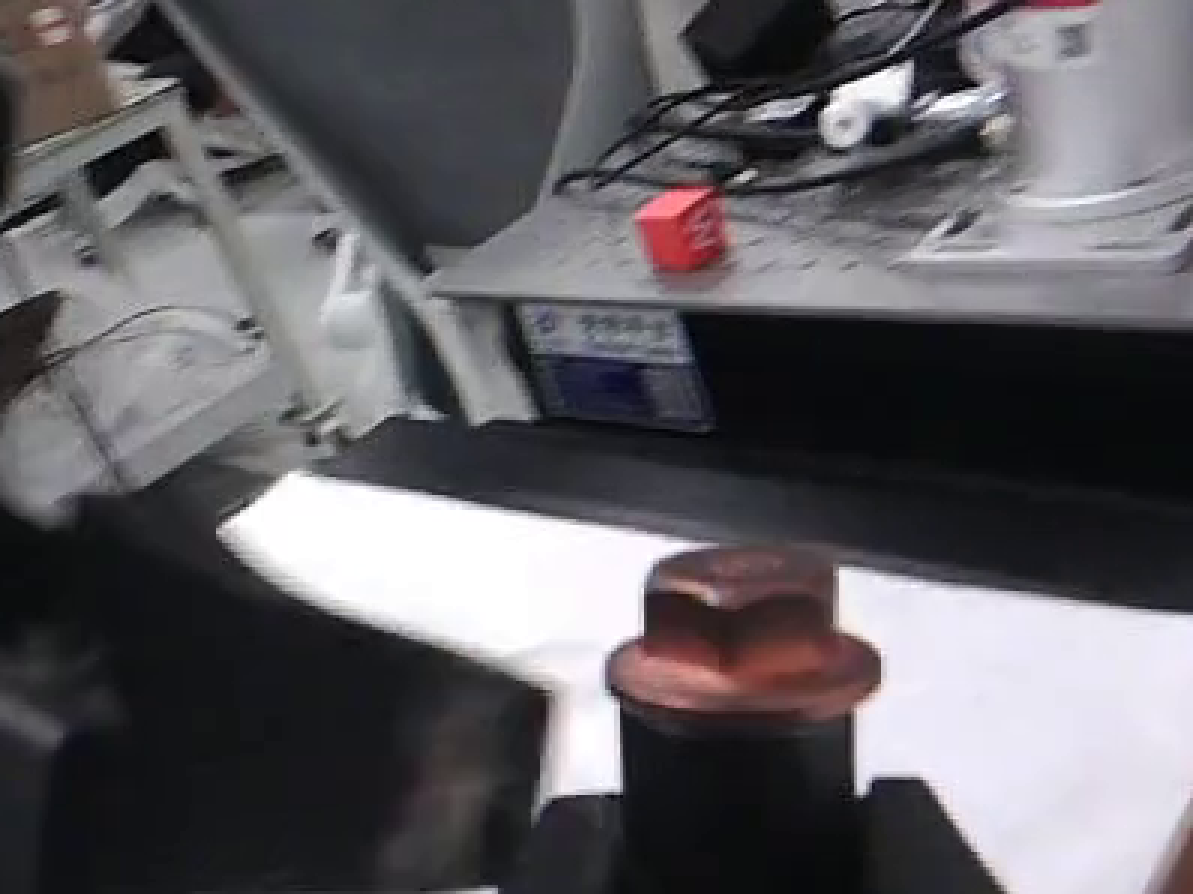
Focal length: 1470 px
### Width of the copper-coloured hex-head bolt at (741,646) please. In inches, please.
0.7 inches.

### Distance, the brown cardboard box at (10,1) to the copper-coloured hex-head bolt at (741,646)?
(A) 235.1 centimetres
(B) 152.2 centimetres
A

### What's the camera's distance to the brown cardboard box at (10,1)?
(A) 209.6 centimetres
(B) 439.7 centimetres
A

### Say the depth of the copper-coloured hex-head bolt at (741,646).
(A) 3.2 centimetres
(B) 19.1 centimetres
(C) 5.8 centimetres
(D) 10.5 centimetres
D

